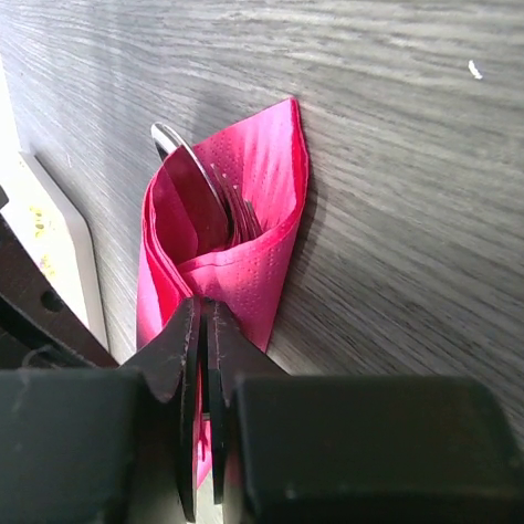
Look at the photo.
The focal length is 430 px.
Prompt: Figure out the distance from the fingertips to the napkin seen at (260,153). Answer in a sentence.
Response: The napkin is 5.9 cm away.

